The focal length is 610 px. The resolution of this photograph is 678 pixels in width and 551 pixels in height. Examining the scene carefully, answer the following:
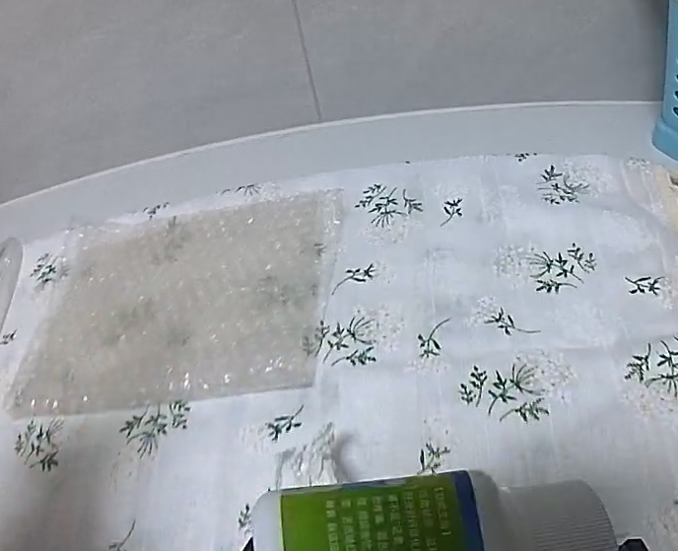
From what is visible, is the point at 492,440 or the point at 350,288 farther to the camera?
the point at 350,288

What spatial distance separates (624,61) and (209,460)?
0.451m

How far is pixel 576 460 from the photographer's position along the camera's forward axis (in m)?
0.250

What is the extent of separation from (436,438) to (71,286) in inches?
12.64

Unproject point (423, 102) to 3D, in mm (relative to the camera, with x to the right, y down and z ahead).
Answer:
(69, -155, 523)

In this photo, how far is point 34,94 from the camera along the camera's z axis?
0.525 m

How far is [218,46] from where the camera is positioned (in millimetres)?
498

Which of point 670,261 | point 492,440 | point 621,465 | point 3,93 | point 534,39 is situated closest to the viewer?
point 621,465

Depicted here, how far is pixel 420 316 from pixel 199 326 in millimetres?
140

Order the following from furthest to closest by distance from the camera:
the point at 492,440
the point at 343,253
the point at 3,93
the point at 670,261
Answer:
the point at 3,93 > the point at 343,253 > the point at 670,261 > the point at 492,440

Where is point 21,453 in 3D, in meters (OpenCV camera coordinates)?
(-0.209, 0.101, 0.342)

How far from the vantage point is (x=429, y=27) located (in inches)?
18.65

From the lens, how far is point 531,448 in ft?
0.861

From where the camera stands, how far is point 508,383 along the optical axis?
0.294 meters

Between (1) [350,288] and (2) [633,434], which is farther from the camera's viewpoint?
(1) [350,288]

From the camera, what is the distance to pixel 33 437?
35.0 centimetres

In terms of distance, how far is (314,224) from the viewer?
0.423 meters

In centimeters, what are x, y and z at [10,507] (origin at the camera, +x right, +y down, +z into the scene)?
(-20.8, 12.6, 31.5)

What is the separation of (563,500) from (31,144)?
24.33 inches

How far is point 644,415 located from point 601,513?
181mm

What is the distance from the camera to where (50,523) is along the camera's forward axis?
299 millimetres

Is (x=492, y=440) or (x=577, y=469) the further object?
(x=492, y=440)

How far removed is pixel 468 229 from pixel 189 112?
29.8 centimetres
